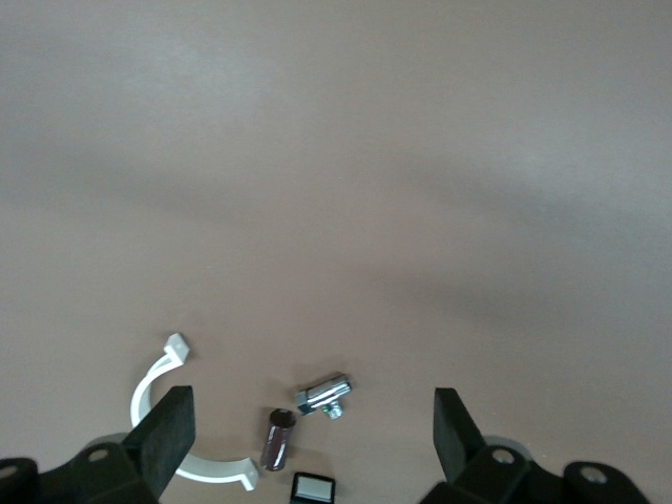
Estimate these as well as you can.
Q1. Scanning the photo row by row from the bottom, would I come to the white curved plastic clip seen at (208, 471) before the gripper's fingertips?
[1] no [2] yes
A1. 2

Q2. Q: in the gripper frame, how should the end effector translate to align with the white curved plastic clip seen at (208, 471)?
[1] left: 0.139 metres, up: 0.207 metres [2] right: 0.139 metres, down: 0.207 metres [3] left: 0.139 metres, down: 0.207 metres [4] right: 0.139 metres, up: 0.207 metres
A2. 3

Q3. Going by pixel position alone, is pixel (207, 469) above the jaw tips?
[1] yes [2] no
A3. 2

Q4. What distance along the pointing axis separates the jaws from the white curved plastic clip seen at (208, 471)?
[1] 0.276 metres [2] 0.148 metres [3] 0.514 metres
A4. 1

